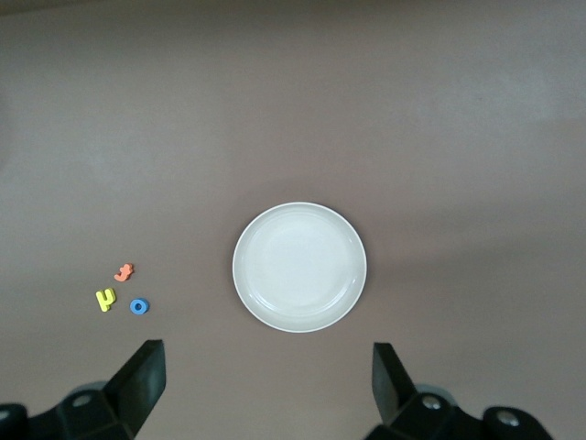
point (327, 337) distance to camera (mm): 562
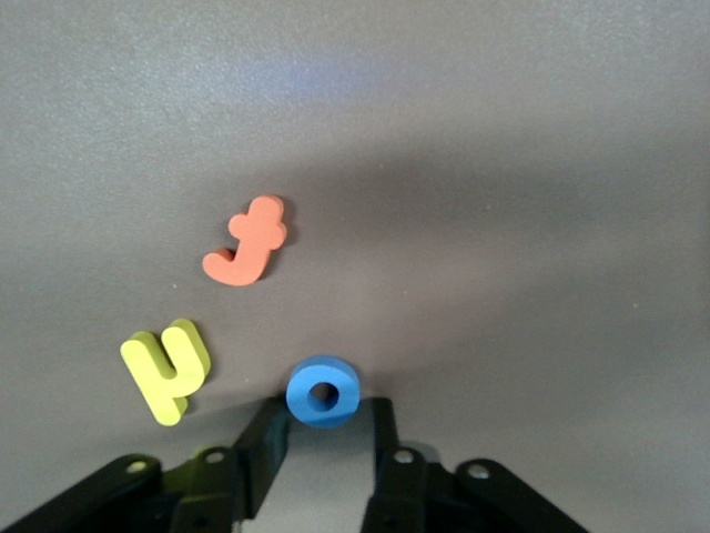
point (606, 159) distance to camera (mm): 134
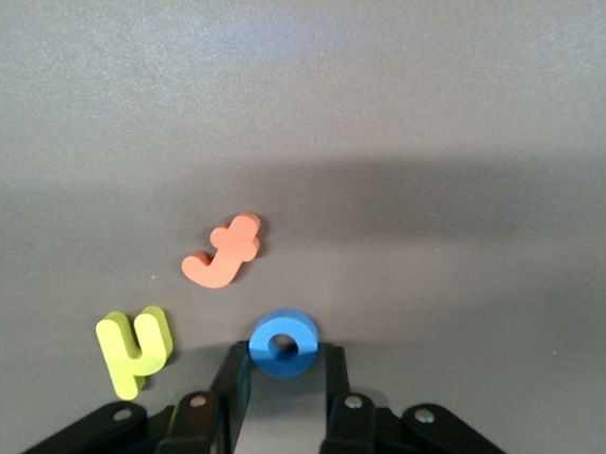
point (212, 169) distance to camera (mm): 145
